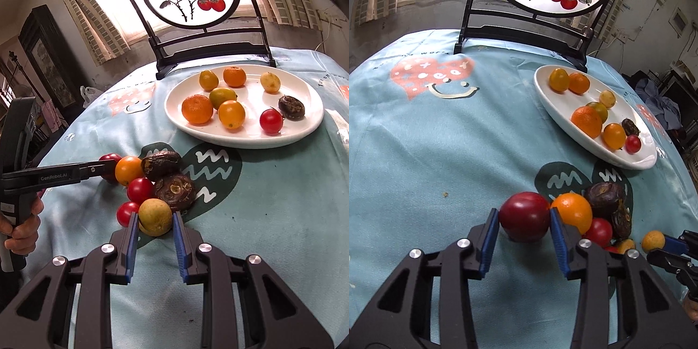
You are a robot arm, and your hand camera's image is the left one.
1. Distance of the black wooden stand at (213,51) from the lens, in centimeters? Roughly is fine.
38 centimeters
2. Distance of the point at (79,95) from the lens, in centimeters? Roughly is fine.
126 centimeters
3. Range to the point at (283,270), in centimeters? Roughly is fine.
9 centimeters
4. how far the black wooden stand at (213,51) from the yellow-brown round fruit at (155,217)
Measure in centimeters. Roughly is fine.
50 centimeters
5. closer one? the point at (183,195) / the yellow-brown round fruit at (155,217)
The yellow-brown round fruit at (155,217)
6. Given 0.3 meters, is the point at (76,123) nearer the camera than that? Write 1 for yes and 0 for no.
0
